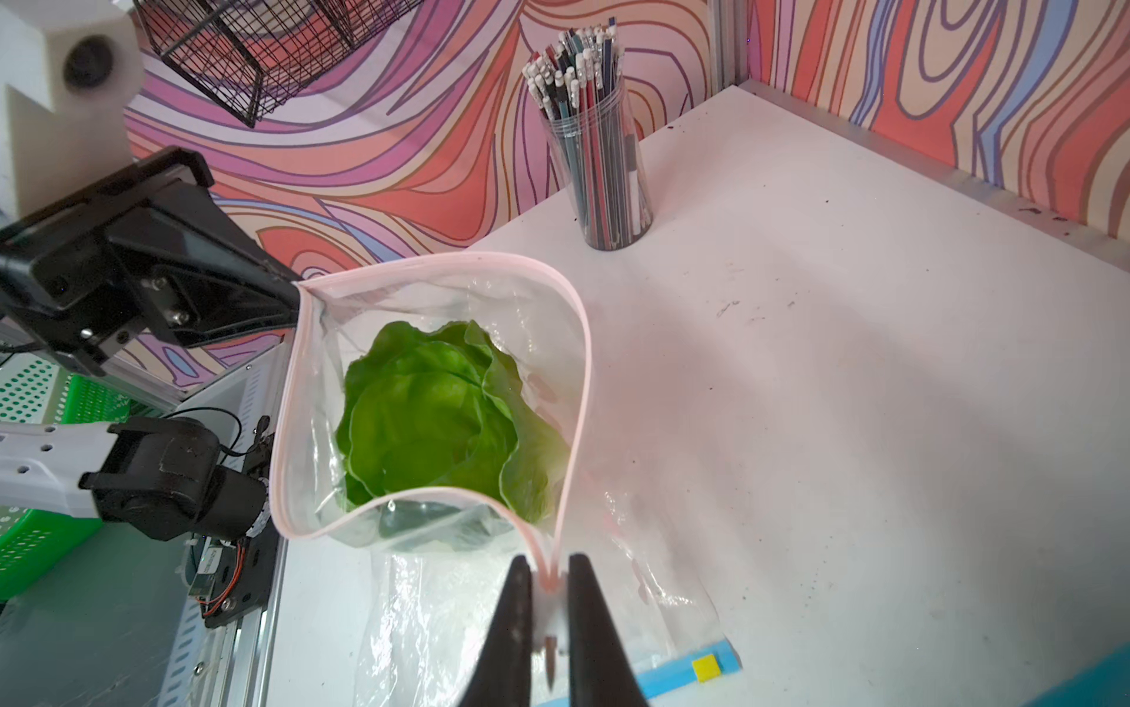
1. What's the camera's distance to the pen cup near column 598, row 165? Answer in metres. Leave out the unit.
0.392
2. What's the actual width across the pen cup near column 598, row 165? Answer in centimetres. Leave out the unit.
8.8
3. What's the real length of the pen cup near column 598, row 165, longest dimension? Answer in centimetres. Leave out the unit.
14.4
